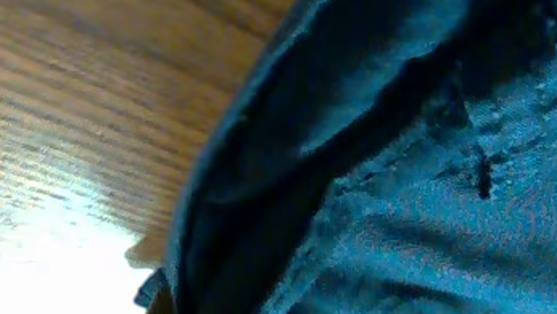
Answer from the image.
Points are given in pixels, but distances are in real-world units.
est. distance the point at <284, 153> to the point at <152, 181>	2 cm
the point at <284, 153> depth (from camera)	9 cm
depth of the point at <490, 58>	9 cm
